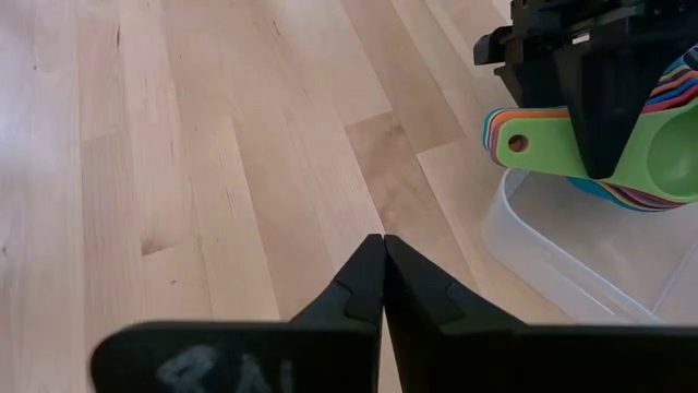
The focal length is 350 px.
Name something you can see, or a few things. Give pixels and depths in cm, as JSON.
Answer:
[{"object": "measuring cups", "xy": [646, 156], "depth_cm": 18.5}]

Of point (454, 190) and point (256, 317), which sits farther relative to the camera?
point (454, 190)

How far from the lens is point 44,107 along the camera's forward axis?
34.1 centimetres

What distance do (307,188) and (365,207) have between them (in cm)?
5.1

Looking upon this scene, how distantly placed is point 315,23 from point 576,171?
0.284 meters

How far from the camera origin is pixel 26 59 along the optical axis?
14.51 inches

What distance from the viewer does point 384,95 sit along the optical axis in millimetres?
323

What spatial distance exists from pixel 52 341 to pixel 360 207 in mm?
243

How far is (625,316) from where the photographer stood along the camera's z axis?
239 millimetres

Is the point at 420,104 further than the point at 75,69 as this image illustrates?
No

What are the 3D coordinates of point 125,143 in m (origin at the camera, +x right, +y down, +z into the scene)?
(-0.201, -0.048, 0.319)

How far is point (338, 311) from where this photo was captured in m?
0.062

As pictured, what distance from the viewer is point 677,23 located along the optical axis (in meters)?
0.155

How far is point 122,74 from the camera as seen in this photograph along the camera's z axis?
35.1 centimetres

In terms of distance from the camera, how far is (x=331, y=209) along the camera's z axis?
28.2 centimetres

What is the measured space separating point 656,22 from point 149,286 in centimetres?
33.8

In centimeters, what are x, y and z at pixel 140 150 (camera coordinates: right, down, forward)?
(-18.5, -4.1, 31.4)

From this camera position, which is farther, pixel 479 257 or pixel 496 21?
pixel 496 21
